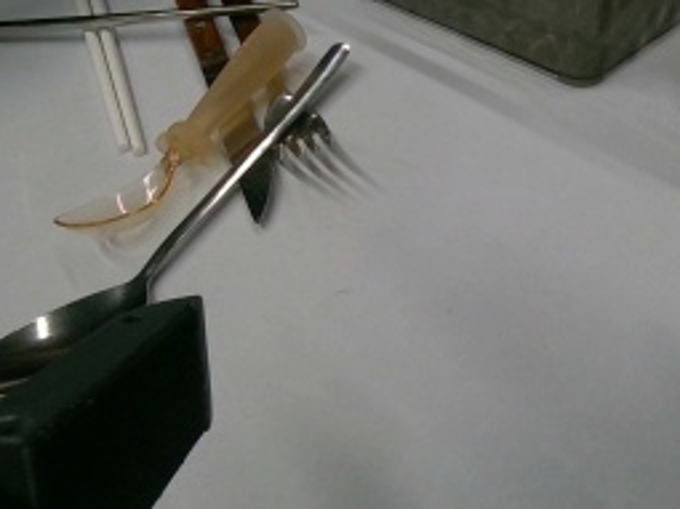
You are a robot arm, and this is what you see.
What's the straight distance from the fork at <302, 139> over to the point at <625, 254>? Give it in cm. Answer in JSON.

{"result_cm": 12.7}

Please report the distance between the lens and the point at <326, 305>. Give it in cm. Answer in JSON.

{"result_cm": 17.4}

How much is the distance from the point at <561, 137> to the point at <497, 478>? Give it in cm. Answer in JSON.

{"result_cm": 12.8}

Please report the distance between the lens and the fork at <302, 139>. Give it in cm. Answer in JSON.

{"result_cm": 22.9}

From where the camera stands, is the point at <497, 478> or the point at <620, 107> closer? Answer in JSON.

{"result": "point at <497, 478>"}

